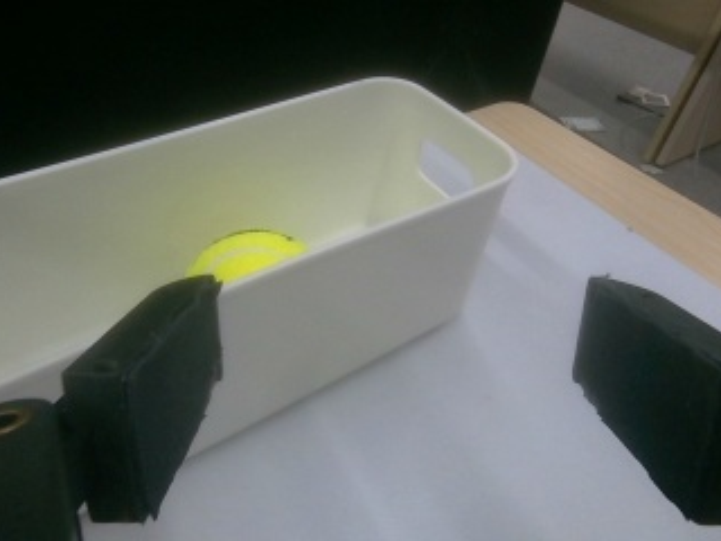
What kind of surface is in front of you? A table with a white covering
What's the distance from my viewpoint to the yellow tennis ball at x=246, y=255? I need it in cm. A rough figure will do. ~20cm.
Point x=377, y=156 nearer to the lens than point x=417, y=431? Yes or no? No.
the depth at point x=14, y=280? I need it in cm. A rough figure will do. ~20cm.
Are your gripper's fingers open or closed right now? Open
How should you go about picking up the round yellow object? Reach down from above, clear of the container's walls, and grip it around its sides.
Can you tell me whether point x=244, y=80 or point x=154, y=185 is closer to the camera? Point x=154, y=185.
